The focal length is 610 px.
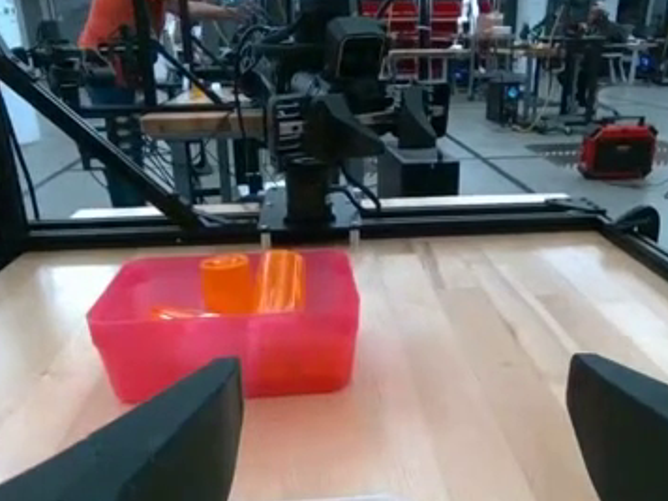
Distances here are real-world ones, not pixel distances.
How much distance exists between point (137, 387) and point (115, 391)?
18 millimetres

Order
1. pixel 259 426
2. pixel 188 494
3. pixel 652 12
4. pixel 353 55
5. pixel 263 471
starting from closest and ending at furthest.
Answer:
1. pixel 188 494
2. pixel 263 471
3. pixel 259 426
4. pixel 353 55
5. pixel 652 12

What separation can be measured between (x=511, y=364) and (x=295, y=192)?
1.226 feet

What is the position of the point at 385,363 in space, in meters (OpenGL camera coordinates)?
(0.041, -0.088, -0.469)

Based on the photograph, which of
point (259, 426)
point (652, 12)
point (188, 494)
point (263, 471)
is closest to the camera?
point (188, 494)

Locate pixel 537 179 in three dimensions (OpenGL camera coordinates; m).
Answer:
(1.380, 0.480, -4.064)

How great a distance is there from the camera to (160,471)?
69 millimetres

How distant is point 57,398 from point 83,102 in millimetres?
1985

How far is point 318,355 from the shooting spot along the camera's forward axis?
1.359 feet

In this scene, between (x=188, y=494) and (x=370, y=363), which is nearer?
(x=188, y=494)

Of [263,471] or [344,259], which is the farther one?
[344,259]

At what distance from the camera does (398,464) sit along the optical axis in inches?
13.92

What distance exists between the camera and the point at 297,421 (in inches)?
15.65

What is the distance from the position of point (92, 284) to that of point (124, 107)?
5.558ft

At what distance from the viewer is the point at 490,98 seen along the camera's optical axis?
507.8 cm

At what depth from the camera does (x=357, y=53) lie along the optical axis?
1.873ft

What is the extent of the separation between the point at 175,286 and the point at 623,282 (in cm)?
45.0

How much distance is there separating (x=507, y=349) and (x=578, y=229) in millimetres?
371

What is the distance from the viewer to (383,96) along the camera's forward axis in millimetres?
587

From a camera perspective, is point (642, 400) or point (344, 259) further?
point (344, 259)

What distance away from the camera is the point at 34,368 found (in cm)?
47.5

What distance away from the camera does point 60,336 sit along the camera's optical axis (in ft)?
1.732

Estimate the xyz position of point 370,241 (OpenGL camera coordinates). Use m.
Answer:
(0.046, 0.011, -0.753)
